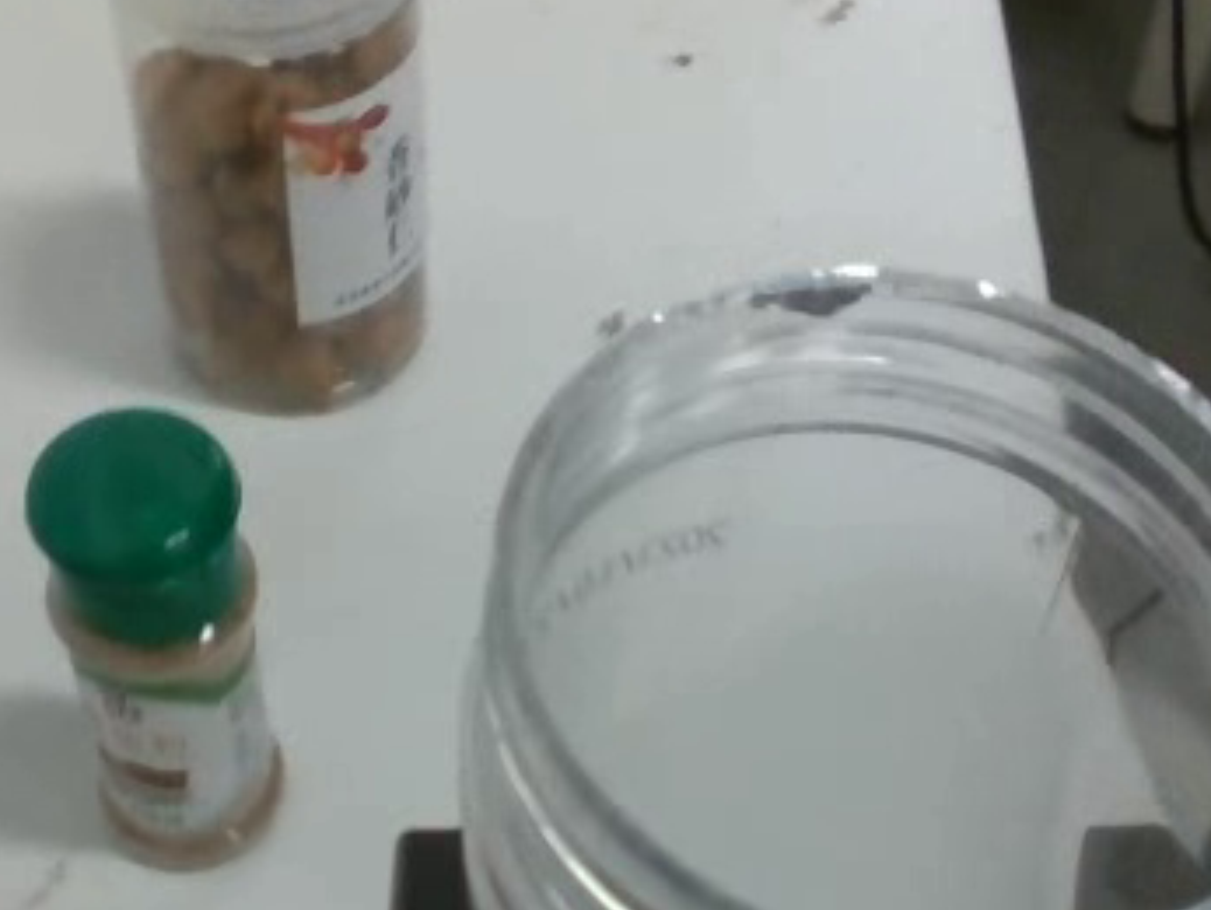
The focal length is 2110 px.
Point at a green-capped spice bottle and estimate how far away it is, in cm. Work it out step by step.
Position in the image: (131, 498)
Endpoints: (72, 659), (252, 615)
Size in pixels = √((252 - 72)² + (659 - 615)²) = 185 px
Real size ≈ 3.3 cm
Depth = focal length · real size / size in pixels = 2110 · 3.3 / 185 = 37.6 cm
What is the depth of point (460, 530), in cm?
48.1
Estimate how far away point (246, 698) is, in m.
0.397
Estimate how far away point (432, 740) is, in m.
0.448
